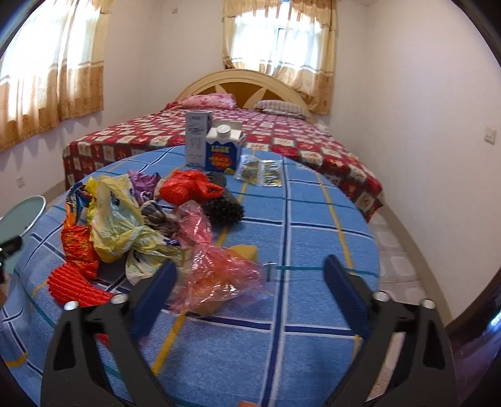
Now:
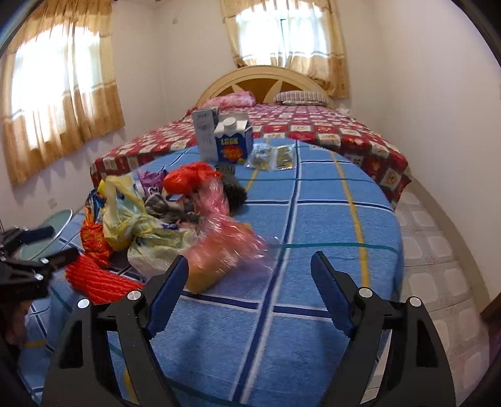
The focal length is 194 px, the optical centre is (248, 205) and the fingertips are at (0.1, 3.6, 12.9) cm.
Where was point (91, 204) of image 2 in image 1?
[74, 201]
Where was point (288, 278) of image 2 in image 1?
[293, 299]
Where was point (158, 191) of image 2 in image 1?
[152, 197]
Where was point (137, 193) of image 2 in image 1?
[133, 199]
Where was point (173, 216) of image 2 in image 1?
[170, 229]
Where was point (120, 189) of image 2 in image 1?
[116, 193]
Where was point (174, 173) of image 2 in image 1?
[173, 181]
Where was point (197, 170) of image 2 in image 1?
[195, 179]
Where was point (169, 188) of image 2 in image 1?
[167, 197]
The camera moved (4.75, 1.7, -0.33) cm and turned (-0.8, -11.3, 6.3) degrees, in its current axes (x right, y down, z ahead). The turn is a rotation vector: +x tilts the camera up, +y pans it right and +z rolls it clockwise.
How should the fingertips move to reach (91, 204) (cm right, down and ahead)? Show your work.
In image 1: (74, 201)
Lens distortion: too large to triangulate
Depth by eye: about 22.5 cm
Right of the camera: about -23.9 cm
Down from the camera: about -0.2 cm
From the fingertips = (right, down, depth) - fingertips = (-23.9, -0.2, 22.5) - (0.1, 3.6, 12.9) = (-24.0, -3.8, 9.6) cm
Would closing now pinch that exact spot? no
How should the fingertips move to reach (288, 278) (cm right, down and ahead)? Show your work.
In image 1: (293, 299)
Lens distortion: too large to triangulate
Depth by eye: about 15.4 cm
Right of the camera: about 3.4 cm
Down from the camera: about 6.2 cm
From the fingertips = (right, down, depth) - fingertips = (3.4, 6.2, 15.4) - (0.1, 3.6, 12.9) = (3.3, 2.6, 2.5) cm
Would closing now pinch that exact spot? no
